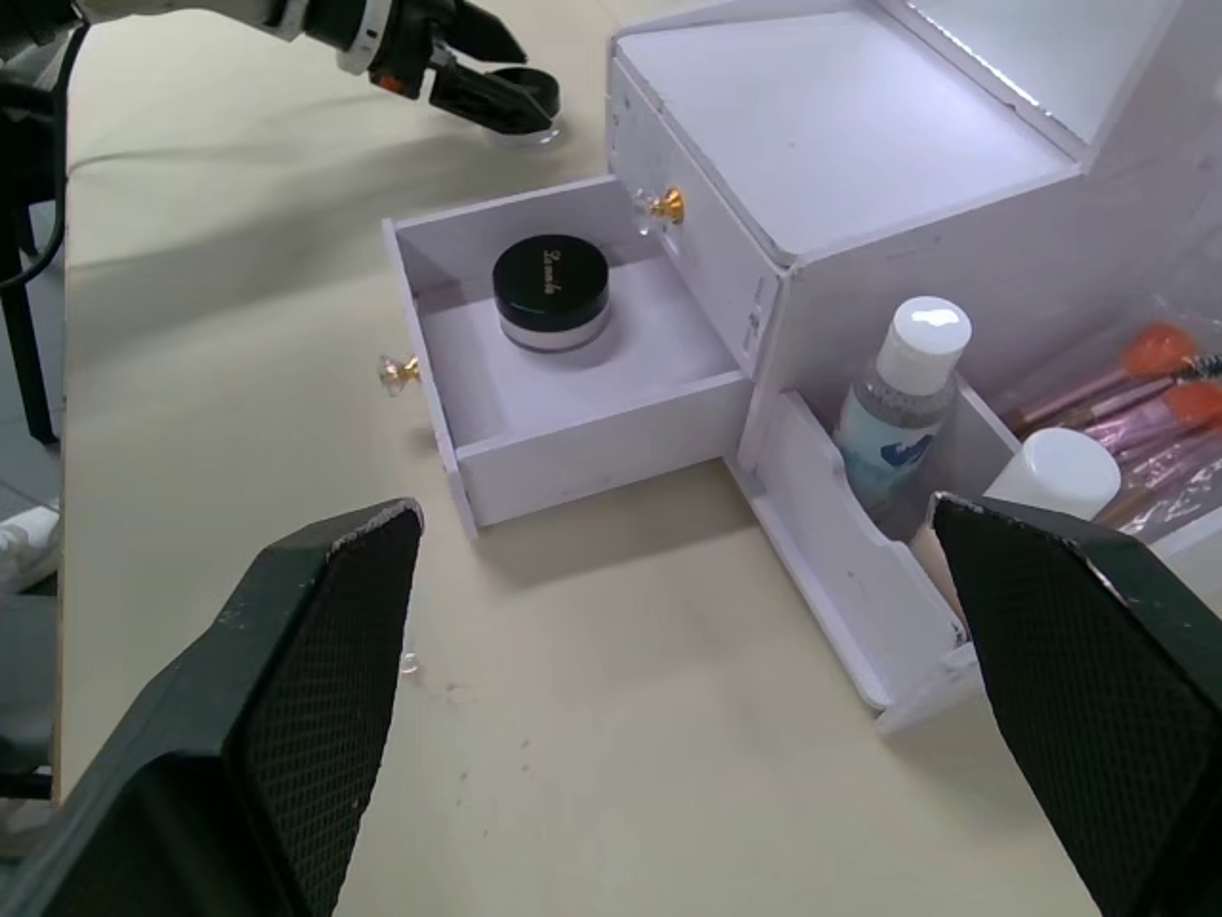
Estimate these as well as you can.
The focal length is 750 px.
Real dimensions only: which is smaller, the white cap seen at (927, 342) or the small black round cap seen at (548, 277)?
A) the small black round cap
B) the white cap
B
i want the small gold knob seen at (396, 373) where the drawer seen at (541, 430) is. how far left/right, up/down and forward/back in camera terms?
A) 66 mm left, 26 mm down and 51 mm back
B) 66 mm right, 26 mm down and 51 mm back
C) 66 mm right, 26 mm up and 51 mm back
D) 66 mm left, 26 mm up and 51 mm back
B
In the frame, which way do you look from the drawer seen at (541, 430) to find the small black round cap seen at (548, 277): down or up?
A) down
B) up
B
